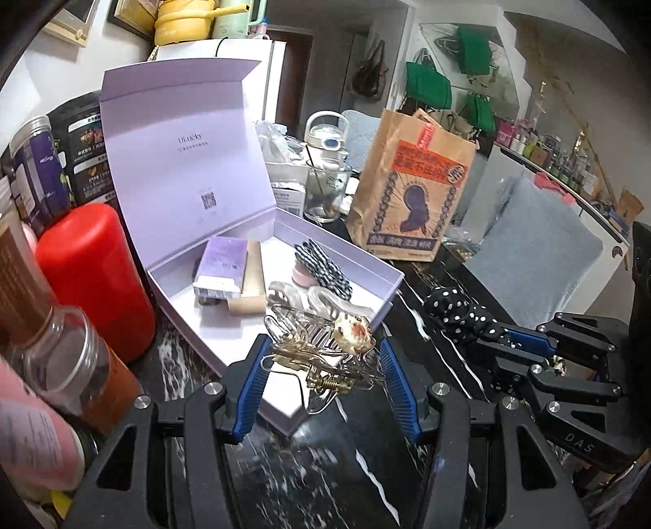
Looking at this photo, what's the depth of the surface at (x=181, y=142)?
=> Roughly 24.2 cm from the viewpoint.
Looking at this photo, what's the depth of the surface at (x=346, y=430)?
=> Roughly 20.5 cm from the viewpoint.
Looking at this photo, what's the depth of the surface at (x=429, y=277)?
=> Roughly 40.4 cm from the viewpoint.
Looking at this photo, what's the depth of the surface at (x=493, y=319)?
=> Roughly 12.7 cm from the viewpoint.
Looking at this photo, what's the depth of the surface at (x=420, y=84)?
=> Roughly 133.4 cm from the viewpoint.
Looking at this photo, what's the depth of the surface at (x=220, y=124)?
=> Roughly 27.9 cm from the viewpoint.
